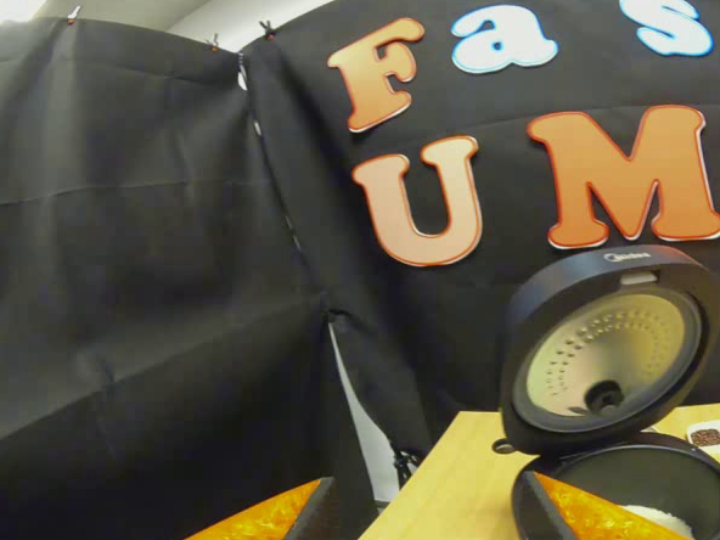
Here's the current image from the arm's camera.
more distant: the spot at <417, 398> or the spot at <661, 257>: the spot at <417, 398>
distance camera to the spot at <453, 288>: 84.2 cm
nearest pick (the spot at <449, 403>, the spot at <449, 24>): the spot at <449, 24>
camera range to the spot at <316, 439>: 96.7 cm
the spot at <355, 386> depth (from camera): 110.1 cm
